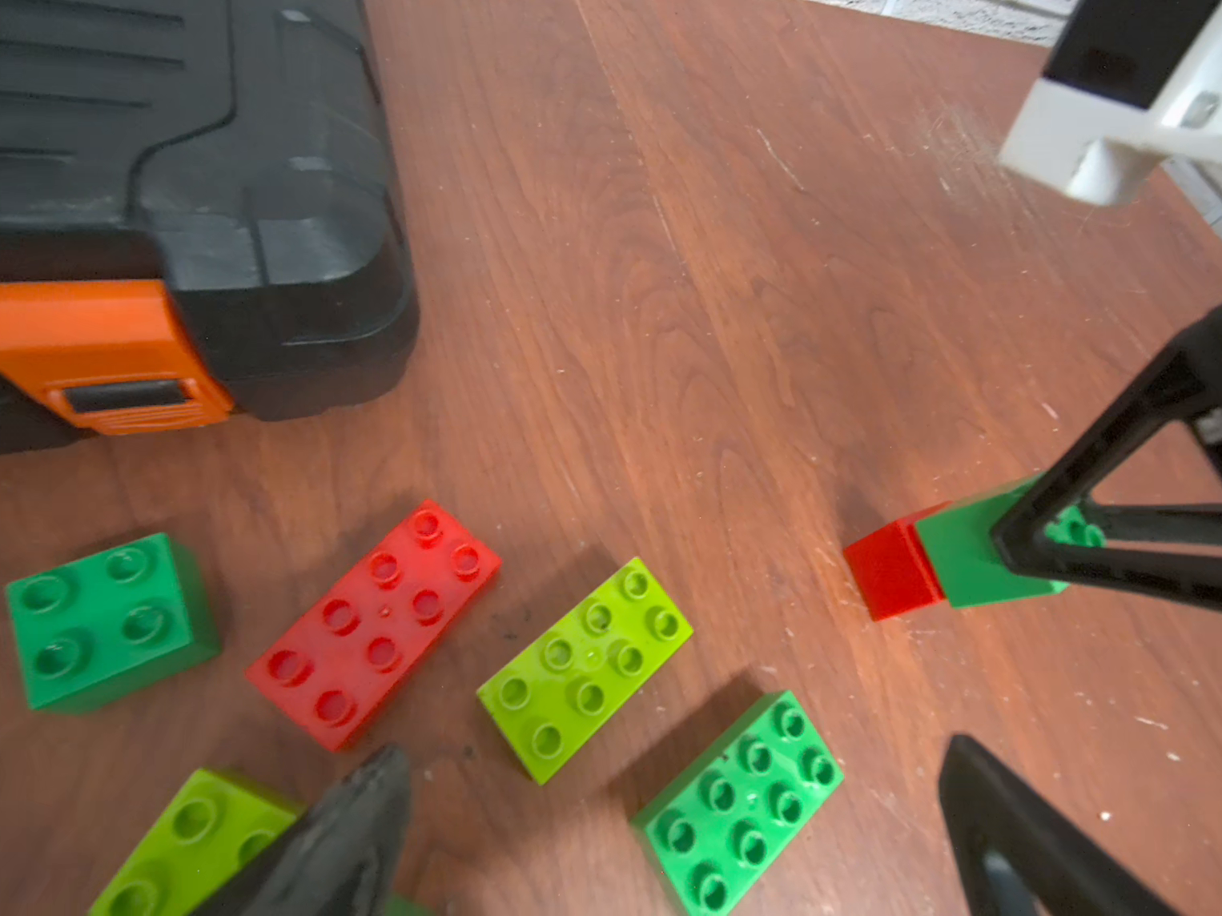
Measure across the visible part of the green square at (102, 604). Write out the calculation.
Physical size ≈ 3.6 cm
Opposite edges: (86, 557), (133, 692)
Size in pixels = sqrt((133 - 86)^2 + (692 - 557)^2) = 143 px
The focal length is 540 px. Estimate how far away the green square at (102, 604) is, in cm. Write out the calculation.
Depth = focal length * physical size / size in pixels = 540 * 3.6 / 143 = 13.6 cm
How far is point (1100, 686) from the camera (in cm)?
25.2
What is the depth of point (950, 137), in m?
0.430
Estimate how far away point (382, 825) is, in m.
0.084
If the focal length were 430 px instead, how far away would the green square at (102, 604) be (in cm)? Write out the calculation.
Depth = focal length * physical size / size in pixels = 430 * 3.6 / 143 = 10.8 cm
